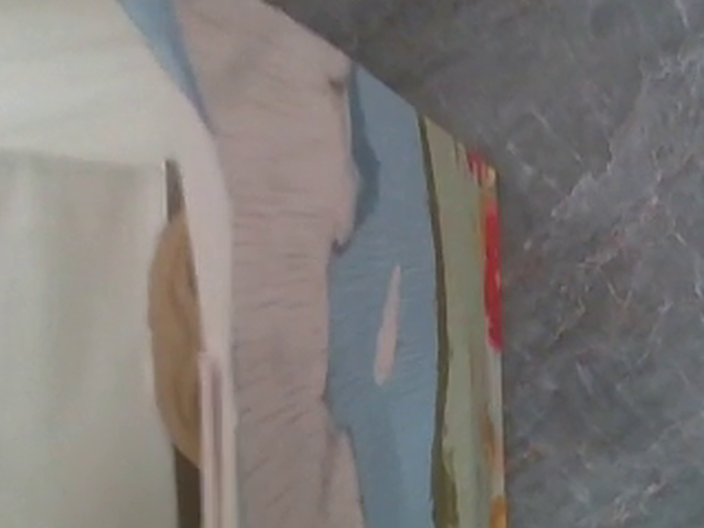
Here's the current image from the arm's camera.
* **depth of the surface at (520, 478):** 31.7 centimetres
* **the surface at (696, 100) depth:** 29.8 centimetres
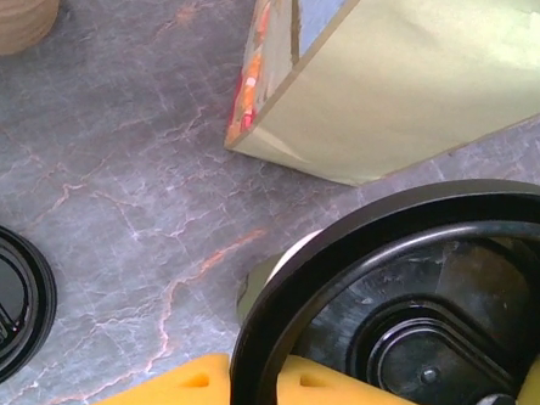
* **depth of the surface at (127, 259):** 31.0 centimetres
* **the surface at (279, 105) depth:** 25.1 centimetres
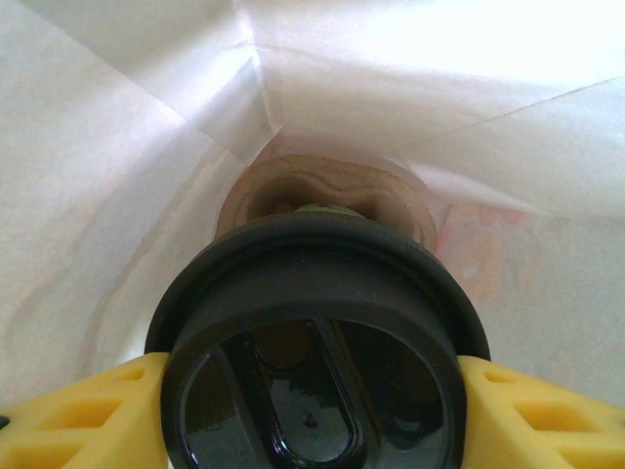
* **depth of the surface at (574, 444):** 5.7 centimetres
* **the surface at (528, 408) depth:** 6.8 centimetres
